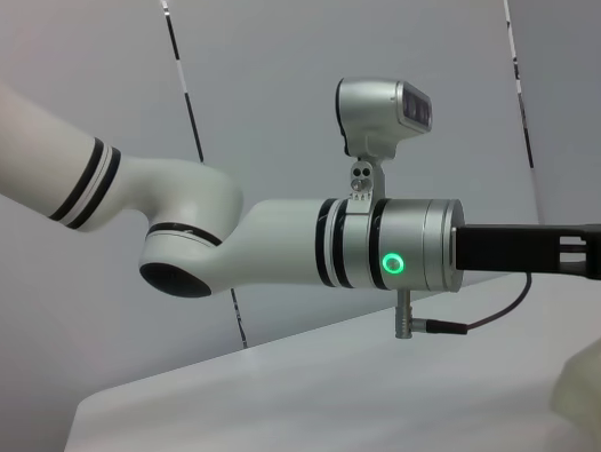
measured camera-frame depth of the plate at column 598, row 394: 45.2 centimeters
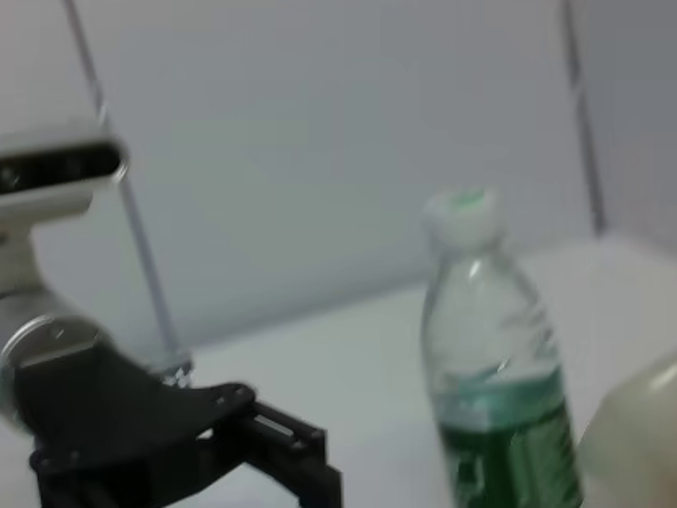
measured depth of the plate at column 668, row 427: 48.7 centimeters
